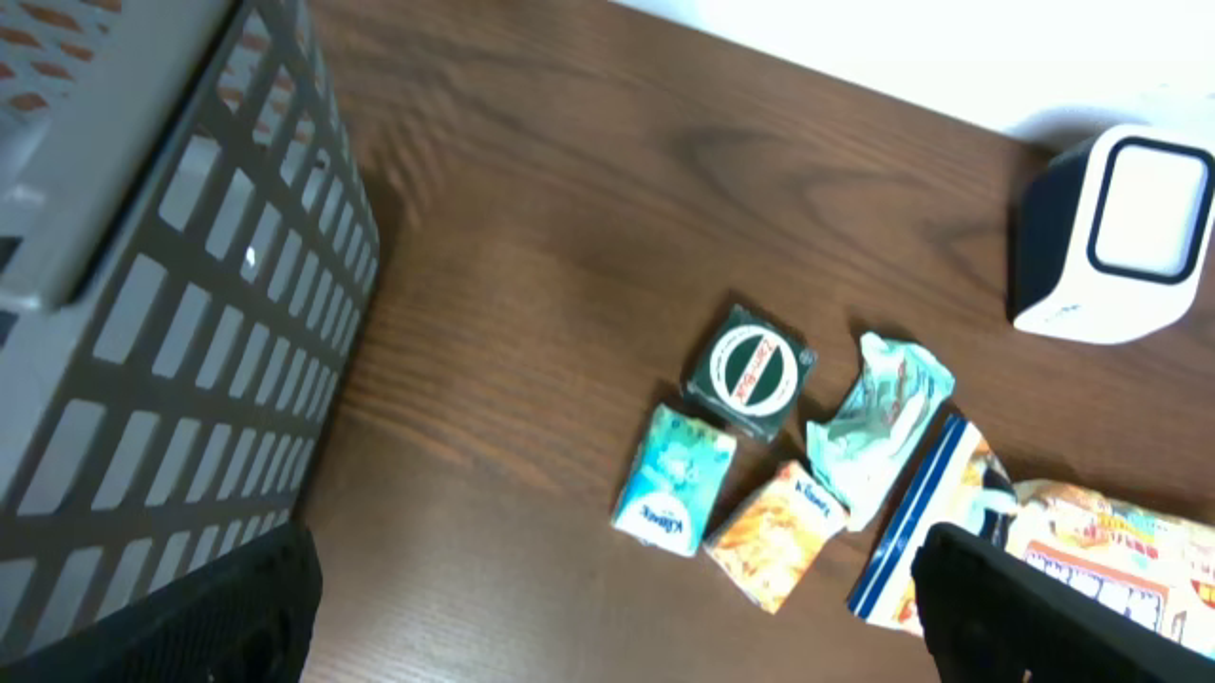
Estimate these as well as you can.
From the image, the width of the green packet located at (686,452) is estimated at 4.9 centimetres.
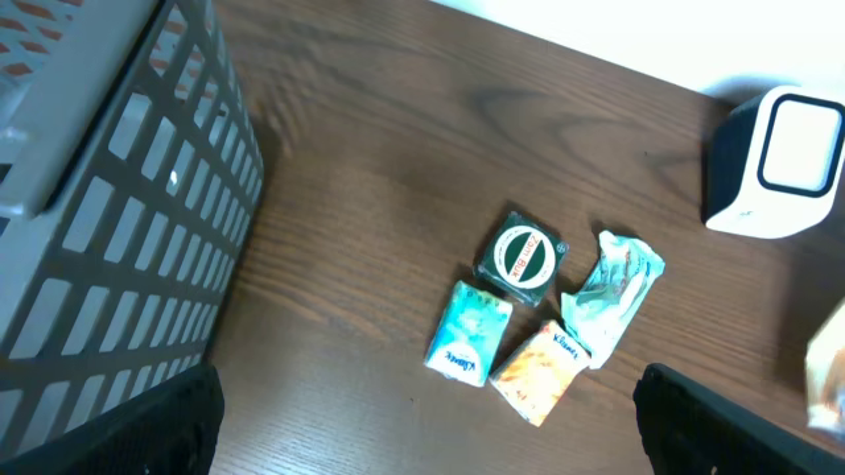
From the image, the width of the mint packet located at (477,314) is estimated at 5.1 centimetres.
